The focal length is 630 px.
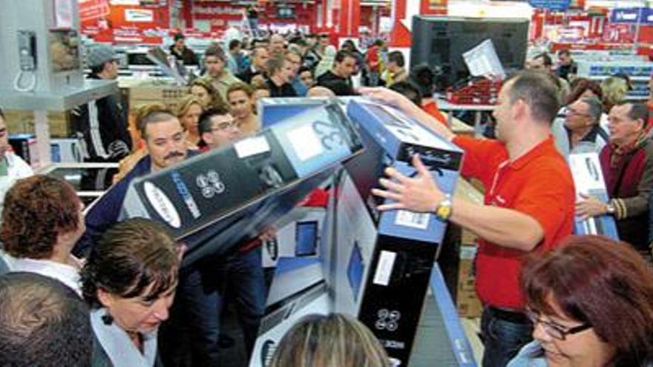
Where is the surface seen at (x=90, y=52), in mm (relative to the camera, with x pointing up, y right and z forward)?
(1277, -2290, 6105)

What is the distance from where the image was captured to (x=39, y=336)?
1.02m

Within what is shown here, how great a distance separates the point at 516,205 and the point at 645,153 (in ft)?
6.72

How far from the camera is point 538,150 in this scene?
2244mm

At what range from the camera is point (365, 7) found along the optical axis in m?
29.9

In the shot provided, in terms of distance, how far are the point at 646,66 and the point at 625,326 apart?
12.5m

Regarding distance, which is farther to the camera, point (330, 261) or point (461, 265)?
point (461, 265)

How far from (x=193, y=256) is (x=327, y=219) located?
2.56 feet

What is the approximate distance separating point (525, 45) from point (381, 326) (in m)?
6.23

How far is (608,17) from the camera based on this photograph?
79.4 feet

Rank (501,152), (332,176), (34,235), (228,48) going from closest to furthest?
1. (34,235)
2. (332,176)
3. (501,152)
4. (228,48)

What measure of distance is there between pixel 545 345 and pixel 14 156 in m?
2.59

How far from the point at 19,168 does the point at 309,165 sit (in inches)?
75.4

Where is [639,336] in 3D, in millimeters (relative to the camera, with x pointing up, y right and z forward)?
(-319, 650, 1306)

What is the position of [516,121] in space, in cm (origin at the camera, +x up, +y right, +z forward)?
(23, 70, 230)

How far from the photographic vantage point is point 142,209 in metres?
1.61

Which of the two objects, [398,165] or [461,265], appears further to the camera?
[461,265]

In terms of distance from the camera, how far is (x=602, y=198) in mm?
2891

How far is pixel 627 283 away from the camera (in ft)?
4.41

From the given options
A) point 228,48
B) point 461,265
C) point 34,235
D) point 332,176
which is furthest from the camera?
point 228,48

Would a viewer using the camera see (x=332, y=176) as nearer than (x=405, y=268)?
No

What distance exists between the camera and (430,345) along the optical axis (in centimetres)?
241

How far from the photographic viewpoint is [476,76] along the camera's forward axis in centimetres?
623
